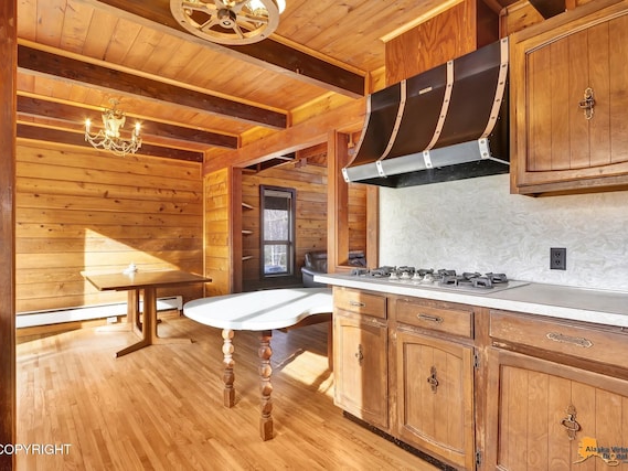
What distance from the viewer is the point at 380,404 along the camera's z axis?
6.84 feet

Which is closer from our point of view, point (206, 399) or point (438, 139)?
point (438, 139)

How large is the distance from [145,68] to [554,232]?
3131 mm

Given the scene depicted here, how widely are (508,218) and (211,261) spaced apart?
4.33 m

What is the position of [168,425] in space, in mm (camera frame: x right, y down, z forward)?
(-924, 1203, 2245)

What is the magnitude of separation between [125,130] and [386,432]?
12.9ft

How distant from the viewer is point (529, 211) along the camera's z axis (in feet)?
6.89

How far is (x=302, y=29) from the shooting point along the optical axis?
2380mm

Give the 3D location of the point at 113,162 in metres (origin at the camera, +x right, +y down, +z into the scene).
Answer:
(-2.78, -1.01, 4.88)

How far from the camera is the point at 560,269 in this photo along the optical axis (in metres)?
1.99

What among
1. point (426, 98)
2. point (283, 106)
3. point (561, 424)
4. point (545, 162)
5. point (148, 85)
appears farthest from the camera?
point (283, 106)

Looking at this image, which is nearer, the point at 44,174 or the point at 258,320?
the point at 258,320

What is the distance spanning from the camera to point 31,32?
234 centimetres

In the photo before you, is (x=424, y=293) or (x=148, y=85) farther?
(x=148, y=85)

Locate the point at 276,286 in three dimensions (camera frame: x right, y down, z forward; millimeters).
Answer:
(-646, 868, 6112)

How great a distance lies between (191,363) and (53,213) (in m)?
2.84

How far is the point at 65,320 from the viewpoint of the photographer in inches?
176

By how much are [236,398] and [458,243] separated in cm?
192

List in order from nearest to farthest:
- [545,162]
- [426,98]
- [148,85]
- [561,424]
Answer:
[561,424], [545,162], [426,98], [148,85]

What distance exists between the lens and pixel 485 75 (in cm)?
205

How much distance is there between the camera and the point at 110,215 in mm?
4848

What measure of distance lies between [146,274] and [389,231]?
10.0 feet

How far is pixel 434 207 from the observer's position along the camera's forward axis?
2.58 meters
